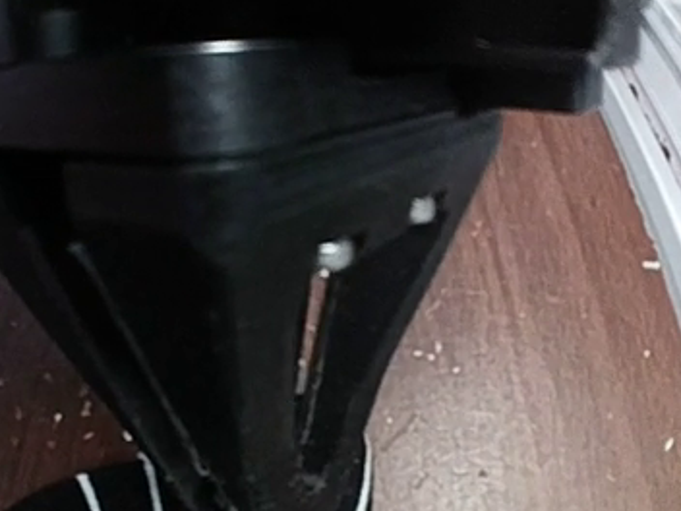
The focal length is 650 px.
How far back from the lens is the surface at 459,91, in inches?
It's 3.3 in away.
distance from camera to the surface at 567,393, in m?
Around 0.151 m.
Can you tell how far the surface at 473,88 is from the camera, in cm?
Maybe 8.2 cm.
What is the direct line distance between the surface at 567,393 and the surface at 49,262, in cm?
That's roughly 12.5 cm.
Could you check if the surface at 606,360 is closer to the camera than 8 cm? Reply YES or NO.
NO.
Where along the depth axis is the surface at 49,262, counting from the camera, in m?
Estimated at 0.071 m.
